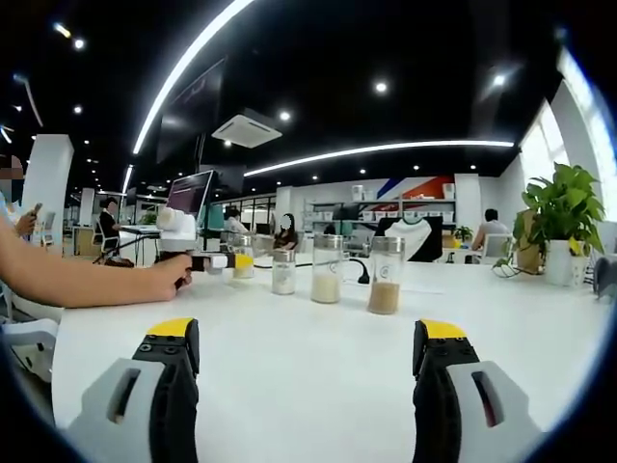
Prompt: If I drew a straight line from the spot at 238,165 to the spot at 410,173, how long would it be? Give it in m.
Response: 4.39

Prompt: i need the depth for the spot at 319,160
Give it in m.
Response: 5.09

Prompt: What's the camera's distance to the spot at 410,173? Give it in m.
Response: 4.67

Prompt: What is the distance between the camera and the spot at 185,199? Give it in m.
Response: 0.75

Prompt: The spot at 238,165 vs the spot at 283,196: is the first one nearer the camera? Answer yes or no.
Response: Yes.

